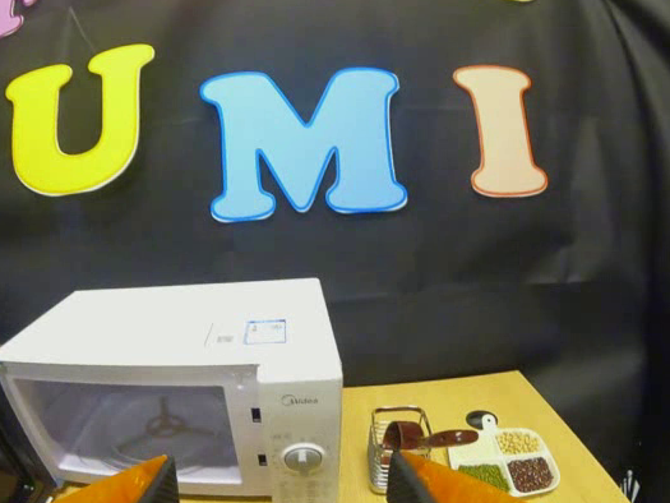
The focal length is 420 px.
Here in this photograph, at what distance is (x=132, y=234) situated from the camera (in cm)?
67.3

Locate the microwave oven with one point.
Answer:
(172, 391)

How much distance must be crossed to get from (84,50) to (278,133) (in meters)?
0.43

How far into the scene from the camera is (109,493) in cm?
9.2

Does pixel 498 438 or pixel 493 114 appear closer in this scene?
pixel 498 438

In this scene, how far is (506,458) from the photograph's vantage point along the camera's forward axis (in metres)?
0.48

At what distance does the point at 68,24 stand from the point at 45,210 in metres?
0.43

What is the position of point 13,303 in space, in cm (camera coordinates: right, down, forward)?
(-63.0, 10.1, 62.0)

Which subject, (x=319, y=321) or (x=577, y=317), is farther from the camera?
(x=577, y=317)

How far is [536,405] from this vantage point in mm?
626

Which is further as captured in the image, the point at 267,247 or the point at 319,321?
the point at 267,247

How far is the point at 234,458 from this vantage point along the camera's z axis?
0.45 m

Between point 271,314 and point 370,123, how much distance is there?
0.44 meters

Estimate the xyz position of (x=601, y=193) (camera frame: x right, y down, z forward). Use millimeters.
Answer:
(595, -160, 763)

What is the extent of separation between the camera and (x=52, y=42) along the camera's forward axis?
0.56 metres

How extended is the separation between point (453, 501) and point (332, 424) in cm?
29.5

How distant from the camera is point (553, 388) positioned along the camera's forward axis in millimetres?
790

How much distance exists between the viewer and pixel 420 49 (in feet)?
2.34
